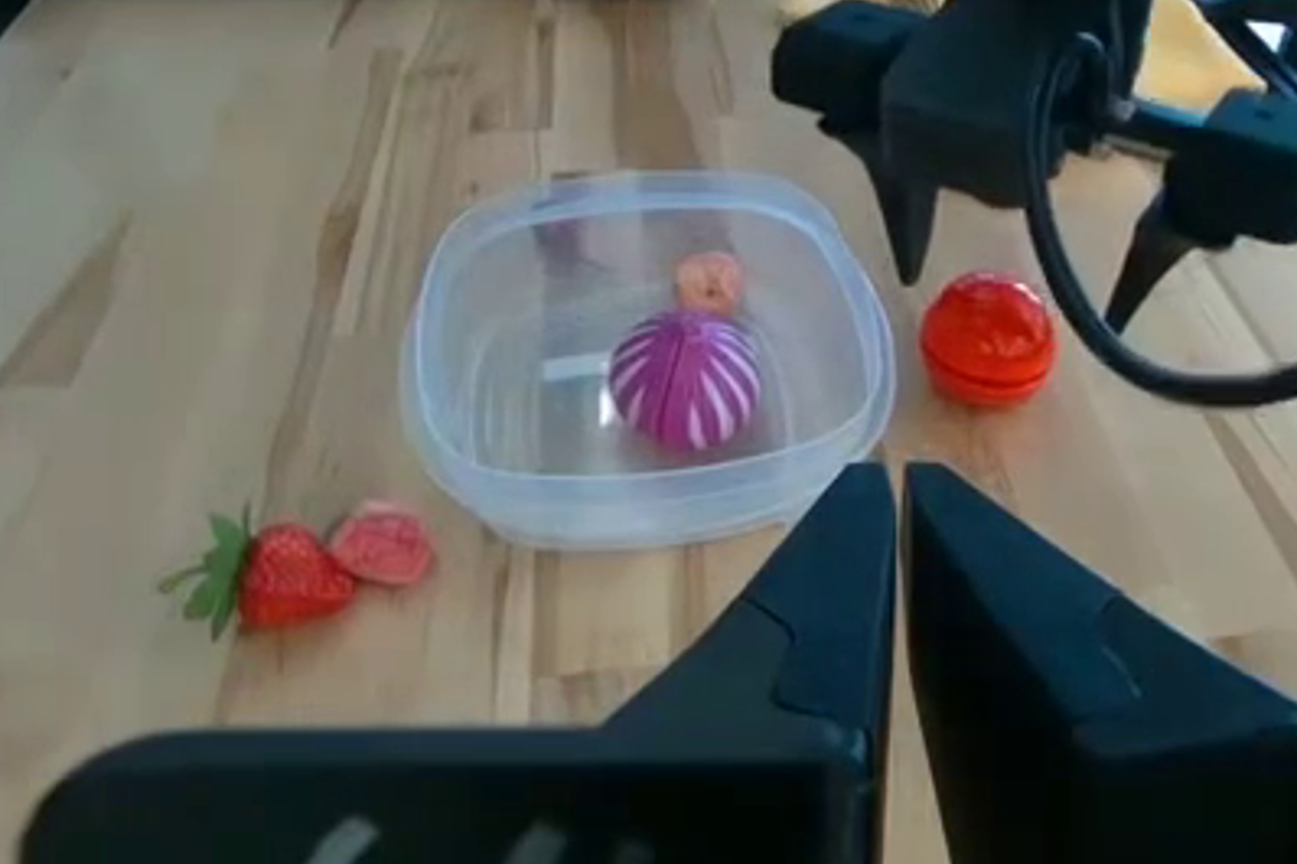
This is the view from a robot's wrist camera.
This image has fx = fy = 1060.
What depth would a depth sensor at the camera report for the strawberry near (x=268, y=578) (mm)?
332 mm
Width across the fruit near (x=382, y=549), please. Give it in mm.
33 mm
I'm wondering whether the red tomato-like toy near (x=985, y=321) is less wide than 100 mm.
yes
